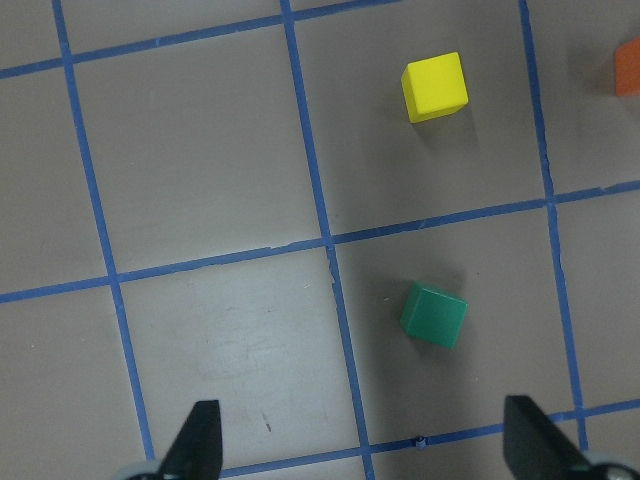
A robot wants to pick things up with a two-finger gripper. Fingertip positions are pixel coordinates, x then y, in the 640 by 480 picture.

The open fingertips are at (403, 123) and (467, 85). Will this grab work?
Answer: Yes

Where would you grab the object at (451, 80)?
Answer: [[417, 54], [446, 129]]

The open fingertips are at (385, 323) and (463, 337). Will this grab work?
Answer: Yes

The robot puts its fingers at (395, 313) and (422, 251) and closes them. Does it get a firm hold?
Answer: No

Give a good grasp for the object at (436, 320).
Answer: [[416, 344], [441, 277]]

